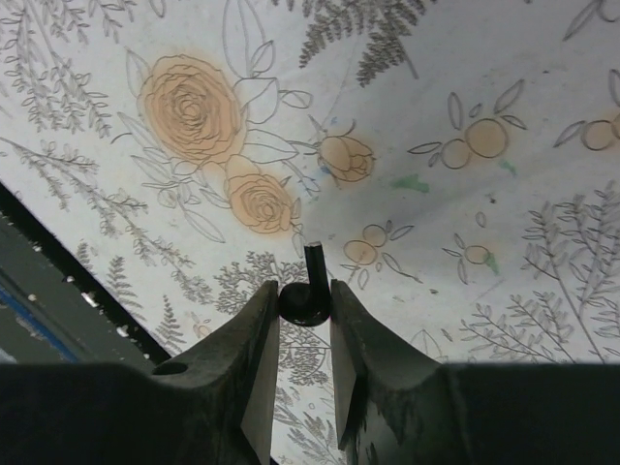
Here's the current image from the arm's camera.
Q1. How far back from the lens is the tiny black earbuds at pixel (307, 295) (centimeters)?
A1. 14.3 cm.

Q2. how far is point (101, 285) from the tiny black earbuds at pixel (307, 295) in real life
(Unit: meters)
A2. 0.138 m.

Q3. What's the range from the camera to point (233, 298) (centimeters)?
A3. 19.7 cm.

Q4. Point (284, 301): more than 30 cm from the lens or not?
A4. No.

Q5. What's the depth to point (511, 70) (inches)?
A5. 4.5 in.

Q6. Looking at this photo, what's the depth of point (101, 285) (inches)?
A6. 8.8 in.

